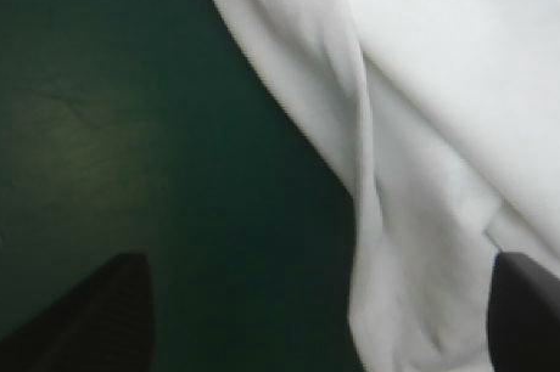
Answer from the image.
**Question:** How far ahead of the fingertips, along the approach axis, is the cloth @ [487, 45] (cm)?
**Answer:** Around 6.2 cm

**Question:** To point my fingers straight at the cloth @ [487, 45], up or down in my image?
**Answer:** Up

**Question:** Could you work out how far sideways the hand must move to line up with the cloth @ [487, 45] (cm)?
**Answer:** 4.5 cm to the right

